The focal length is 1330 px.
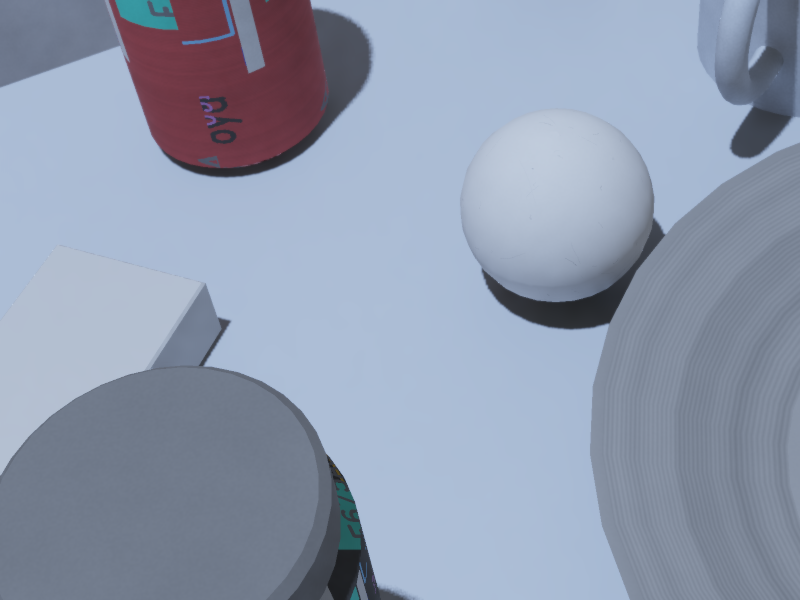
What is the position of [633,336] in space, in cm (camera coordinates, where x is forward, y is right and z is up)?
(36.9, 6.4, -1.0)

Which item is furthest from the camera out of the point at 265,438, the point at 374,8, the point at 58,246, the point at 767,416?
the point at 374,8

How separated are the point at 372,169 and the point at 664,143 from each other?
98 mm

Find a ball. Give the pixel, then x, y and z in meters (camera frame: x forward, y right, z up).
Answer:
(557,205), at (0.365, 0.043, 0.026)

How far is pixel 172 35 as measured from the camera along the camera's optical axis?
41.1 cm

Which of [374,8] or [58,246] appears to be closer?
[58,246]

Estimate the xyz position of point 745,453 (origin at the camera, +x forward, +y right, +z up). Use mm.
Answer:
(356, 92, -41)

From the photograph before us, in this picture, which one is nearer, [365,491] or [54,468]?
[54,468]

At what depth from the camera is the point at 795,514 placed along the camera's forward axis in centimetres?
34.6

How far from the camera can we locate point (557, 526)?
0.357 m

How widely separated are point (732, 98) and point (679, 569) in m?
0.157

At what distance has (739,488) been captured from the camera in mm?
348

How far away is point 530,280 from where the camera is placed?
0.378 m

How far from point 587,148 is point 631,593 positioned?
12.3 cm

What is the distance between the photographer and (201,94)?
0.428 metres

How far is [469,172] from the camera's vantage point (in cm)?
38.6

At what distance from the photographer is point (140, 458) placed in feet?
0.803
